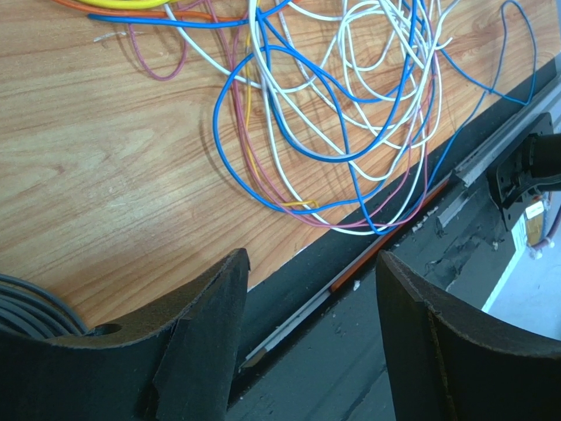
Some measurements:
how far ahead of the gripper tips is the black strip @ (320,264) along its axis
3.7 centimetres

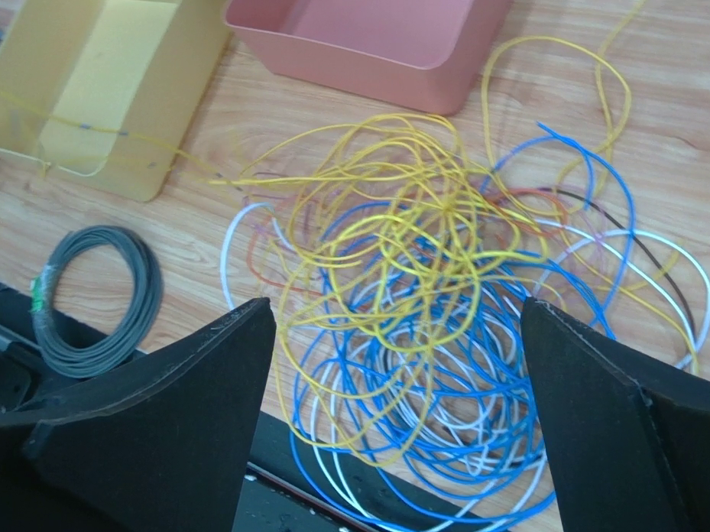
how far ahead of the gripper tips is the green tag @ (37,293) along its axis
15.0 centimetres

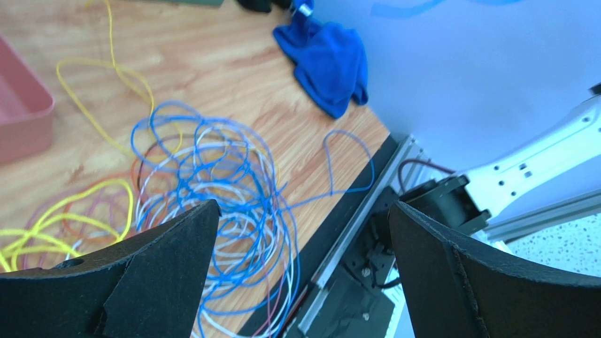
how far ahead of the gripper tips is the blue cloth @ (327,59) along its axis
41.8 centimetres

